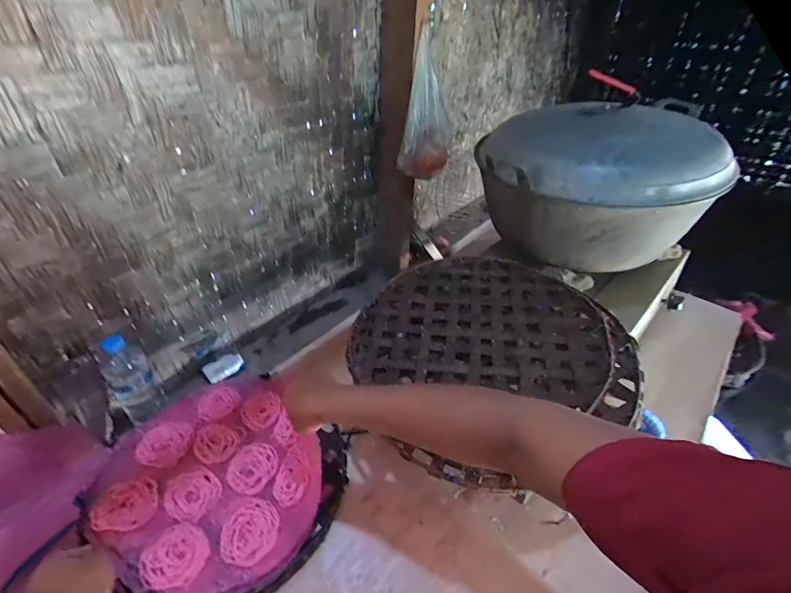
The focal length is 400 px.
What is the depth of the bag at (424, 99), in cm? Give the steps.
Edge pixels: (428, 19), (401, 171)
Real size ~ 34.2 cm
Size in pixels = sqrt((428 - 401)**2 + (171 - 19)**2) = 154 px
Depth = focal length * real size / size in pixels = 400 * 34.2 / 154 = 88.8 cm
